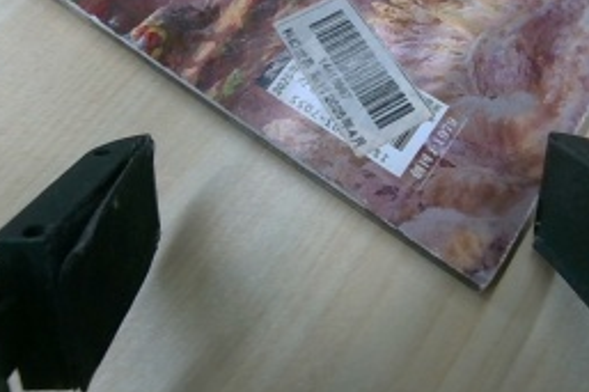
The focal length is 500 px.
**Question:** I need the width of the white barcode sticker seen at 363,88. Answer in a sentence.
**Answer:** The white barcode sticker seen at 363,88 has a width of 2.0 cm.

